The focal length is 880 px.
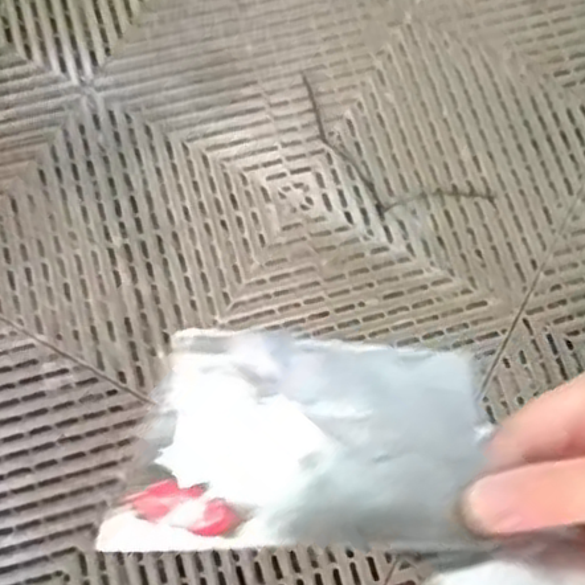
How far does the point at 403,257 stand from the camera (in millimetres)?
708

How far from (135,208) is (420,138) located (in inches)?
9.56

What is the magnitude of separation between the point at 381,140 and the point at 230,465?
49.6 cm

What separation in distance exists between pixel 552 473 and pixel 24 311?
0.484 metres

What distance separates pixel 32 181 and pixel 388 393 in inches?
19.04

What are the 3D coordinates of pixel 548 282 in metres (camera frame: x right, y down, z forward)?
(0.206, -0.008, 0.701)

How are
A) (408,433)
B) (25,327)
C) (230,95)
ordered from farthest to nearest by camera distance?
(230,95) > (25,327) > (408,433)

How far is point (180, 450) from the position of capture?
11.29 inches

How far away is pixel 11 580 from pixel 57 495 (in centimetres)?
6.5

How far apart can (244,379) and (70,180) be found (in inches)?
18.40

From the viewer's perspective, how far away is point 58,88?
0.751 meters

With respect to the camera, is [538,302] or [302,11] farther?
[302,11]

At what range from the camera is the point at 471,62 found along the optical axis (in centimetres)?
75.9

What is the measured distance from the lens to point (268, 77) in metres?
0.763

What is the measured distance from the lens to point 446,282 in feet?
2.291

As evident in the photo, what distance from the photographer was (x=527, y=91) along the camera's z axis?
749 mm

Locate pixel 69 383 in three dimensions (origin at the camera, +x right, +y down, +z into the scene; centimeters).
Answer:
(-16.8, 6.8, 66.8)

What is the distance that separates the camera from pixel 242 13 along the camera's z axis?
2.563ft

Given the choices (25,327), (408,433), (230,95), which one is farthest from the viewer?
(230,95)

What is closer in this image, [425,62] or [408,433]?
[408,433]

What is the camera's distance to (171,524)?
27.7 cm

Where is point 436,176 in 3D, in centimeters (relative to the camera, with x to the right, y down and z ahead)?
(11.9, -9.6, 72.8)

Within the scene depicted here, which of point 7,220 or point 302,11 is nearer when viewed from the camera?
point 7,220
